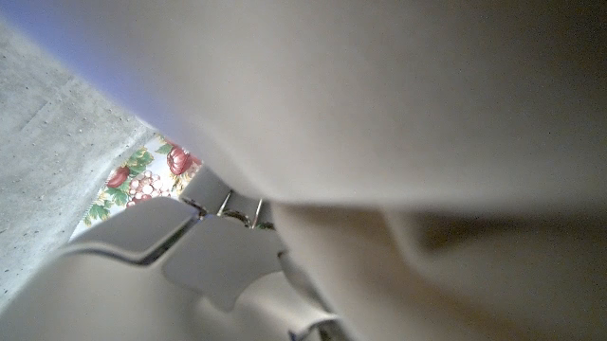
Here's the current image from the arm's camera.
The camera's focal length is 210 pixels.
Where along the depth axis is the point at (105,158), counting from the camera, in cm? Format: JSON
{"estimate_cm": 44.8}
Where along the depth axis is the point at (89,131), counting from the camera, in cm? Format: JSON
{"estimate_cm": 39.2}
Where along the depth axis is the point at (105,106), counting from the camera, in cm? Format: JSON
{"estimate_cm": 39.9}
Where along the depth axis is the point at (90,168), counting from the camera, in cm? Format: JSON
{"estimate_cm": 42.6}
